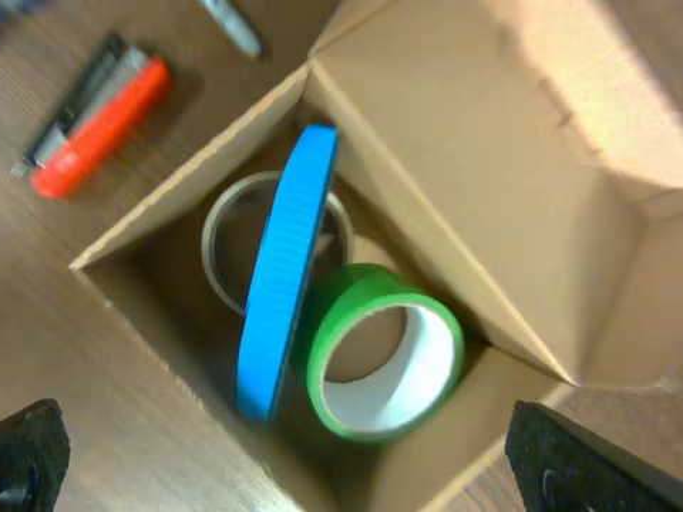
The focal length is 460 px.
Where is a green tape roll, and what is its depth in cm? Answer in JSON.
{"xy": [370, 407], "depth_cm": 27.7}
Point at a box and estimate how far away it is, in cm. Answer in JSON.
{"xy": [531, 184], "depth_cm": 23.6}
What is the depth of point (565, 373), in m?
0.216
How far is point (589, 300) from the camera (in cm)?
22.8
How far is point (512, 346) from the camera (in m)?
0.244
